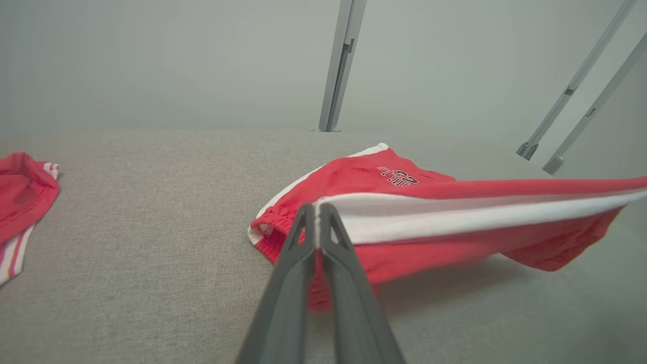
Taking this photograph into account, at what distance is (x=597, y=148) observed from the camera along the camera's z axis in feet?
3.028

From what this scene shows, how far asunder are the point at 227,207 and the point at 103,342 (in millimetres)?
151

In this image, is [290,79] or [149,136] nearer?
[149,136]

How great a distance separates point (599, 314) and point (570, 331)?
6.2 cm

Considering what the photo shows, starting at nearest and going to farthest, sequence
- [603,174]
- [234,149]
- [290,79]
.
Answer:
[234,149] < [290,79] < [603,174]

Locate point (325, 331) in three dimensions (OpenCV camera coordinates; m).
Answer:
(0.001, 0.115, 0.203)

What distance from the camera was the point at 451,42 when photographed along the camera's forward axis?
75.2cm

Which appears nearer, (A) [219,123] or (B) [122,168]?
(B) [122,168]

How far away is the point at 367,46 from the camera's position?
0.699 meters

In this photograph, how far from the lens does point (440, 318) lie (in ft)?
0.755

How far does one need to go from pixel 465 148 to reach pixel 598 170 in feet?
2.728

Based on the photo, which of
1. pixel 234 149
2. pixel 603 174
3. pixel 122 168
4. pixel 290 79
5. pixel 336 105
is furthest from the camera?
pixel 603 174

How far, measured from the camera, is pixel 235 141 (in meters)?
0.411

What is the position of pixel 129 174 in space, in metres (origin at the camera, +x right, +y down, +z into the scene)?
(-0.241, -0.022, 0.299)

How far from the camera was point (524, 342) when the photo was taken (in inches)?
8.94

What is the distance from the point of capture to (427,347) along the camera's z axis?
0.692ft

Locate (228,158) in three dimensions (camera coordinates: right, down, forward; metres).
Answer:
(-0.140, -0.050, 0.360)

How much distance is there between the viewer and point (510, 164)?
54.9 cm

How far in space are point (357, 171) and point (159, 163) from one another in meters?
0.270

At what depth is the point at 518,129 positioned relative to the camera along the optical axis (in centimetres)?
107.6

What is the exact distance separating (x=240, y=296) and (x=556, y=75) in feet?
4.419
